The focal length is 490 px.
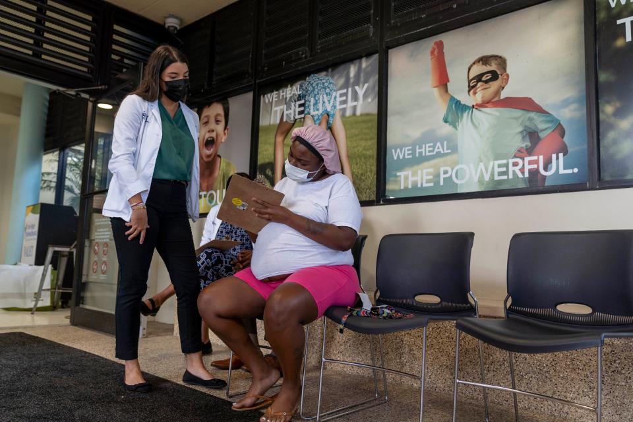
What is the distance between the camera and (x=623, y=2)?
2480 millimetres

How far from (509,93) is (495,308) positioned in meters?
1.30

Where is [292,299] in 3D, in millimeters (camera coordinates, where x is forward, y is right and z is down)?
(1880, -93, 343)

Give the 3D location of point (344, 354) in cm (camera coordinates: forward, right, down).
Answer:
(304, 18, 90)

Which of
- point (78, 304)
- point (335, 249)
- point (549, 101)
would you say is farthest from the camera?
point (78, 304)

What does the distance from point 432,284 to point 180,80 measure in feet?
5.23

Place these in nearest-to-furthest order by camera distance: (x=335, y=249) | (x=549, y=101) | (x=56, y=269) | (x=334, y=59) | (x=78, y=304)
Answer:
1. (x=335, y=249)
2. (x=549, y=101)
3. (x=334, y=59)
4. (x=78, y=304)
5. (x=56, y=269)

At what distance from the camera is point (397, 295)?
239 cm

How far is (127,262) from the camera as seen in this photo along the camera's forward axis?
2.30 m

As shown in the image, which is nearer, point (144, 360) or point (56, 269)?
point (144, 360)

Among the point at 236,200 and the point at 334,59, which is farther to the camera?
the point at 334,59

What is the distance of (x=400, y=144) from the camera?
330 centimetres

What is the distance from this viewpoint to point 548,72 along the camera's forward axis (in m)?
2.71

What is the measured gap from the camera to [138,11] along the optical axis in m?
4.89

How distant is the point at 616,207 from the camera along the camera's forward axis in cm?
238

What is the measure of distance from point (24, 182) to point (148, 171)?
720cm

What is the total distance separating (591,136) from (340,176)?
1346mm

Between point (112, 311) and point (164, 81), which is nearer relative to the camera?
point (164, 81)

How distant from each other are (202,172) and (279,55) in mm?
1330

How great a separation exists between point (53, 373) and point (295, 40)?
3012mm

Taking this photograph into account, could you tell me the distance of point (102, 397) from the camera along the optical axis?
2.16 metres

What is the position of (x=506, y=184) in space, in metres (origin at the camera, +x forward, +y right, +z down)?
(2.78, 1.08, -0.15)

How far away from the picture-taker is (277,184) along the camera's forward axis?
2.45 metres
